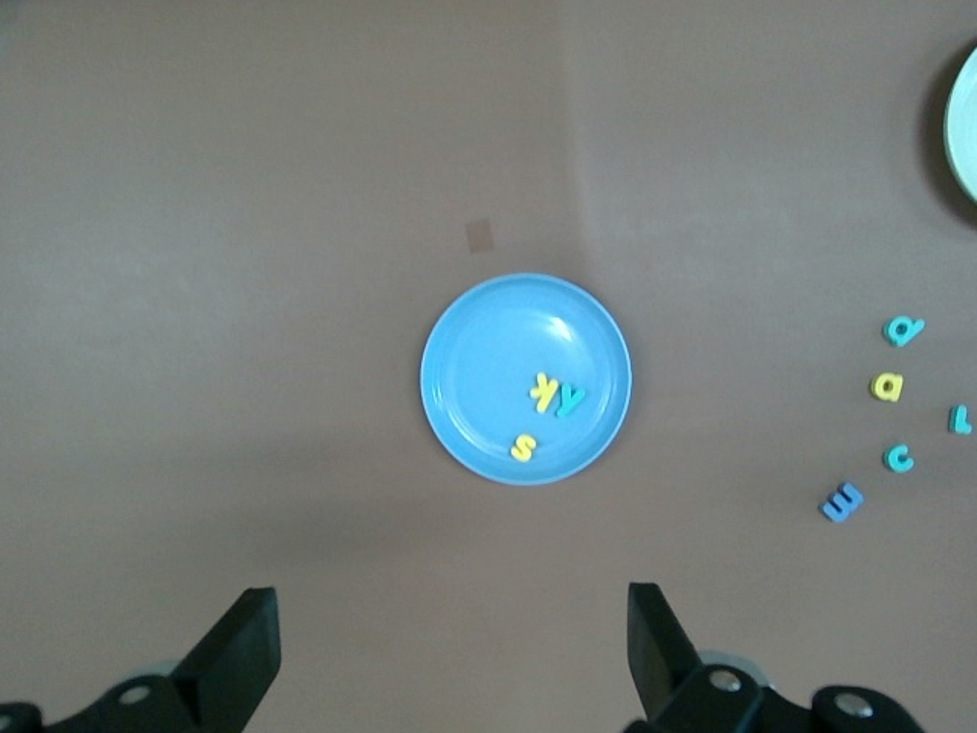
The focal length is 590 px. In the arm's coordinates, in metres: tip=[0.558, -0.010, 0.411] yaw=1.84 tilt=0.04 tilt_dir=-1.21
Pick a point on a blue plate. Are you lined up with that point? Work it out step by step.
Blue plate: at (489, 350)
Spot straight below the gripper: (498, 398)
Error right in the picture ≈ -0.008 m
Error up in the picture ≈ 0.047 m
Picture right, in the arm's axes = (cos(yaw), sin(yaw)) = (cos(1.84), sin(1.84)) = (-0.266, 0.964)
Picture up, in the arm's axes = (-sin(yaw), cos(yaw)) = (-0.964, -0.266)
Move = error right × picture right + error up × picture up = -0.008 × (-0.266, 0.964) + 0.047 × (-0.964, -0.266) = (-0.043, -0.020) m
Target = tip + move = (0.558, -0.010) + (-0.043, -0.020) = (0.515, -0.030) m
Length of the move = √((-0.043)² + (-0.020)²) = 0.047 m
Lined up (within 0.02 m)? 0.047 ≥ 0.02, so no
